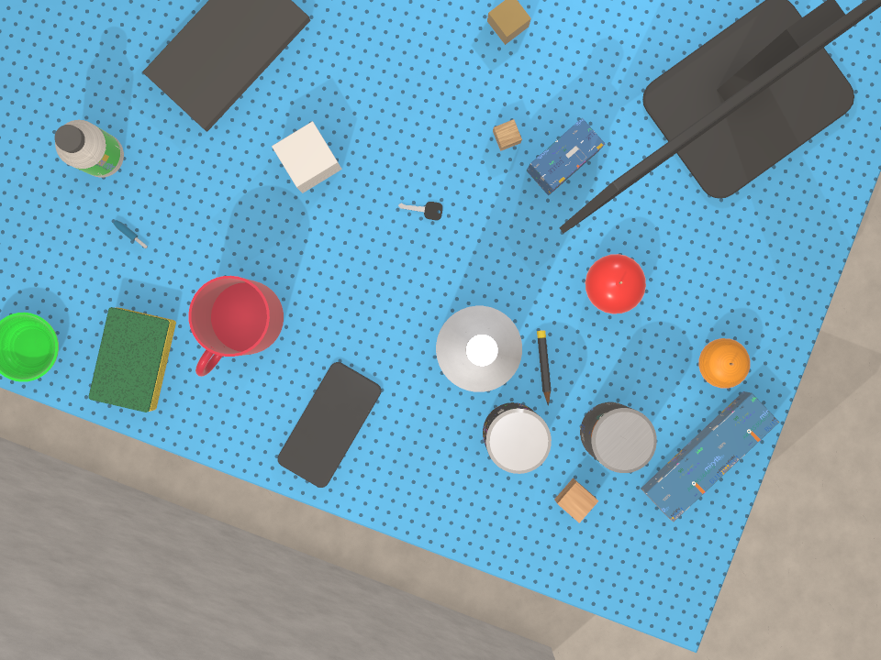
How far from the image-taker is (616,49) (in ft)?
4.415

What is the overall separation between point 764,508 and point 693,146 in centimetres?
115.4

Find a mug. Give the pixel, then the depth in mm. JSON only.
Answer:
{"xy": [233, 319], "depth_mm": 1342}

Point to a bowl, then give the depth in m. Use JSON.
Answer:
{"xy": [27, 346], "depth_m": 1.342}

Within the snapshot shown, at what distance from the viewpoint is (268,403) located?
1.346 metres

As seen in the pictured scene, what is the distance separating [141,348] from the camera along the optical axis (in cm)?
130.7

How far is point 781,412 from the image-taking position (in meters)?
1.346

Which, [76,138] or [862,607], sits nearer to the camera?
[76,138]

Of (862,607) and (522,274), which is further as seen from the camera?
(862,607)

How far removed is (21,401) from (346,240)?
1.208 metres

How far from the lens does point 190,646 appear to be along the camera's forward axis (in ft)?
4.946

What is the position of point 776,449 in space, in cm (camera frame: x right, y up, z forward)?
(69.4, -24.7, 225.8)

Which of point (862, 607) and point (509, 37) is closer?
point (509, 37)

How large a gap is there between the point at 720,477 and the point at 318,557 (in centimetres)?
115.5

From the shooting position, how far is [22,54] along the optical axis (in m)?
1.346

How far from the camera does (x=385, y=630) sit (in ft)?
6.349

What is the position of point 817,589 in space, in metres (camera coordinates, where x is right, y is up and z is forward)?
(0.777, -0.536, 2.258)

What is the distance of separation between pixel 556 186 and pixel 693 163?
182 mm

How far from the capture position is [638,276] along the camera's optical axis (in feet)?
4.223
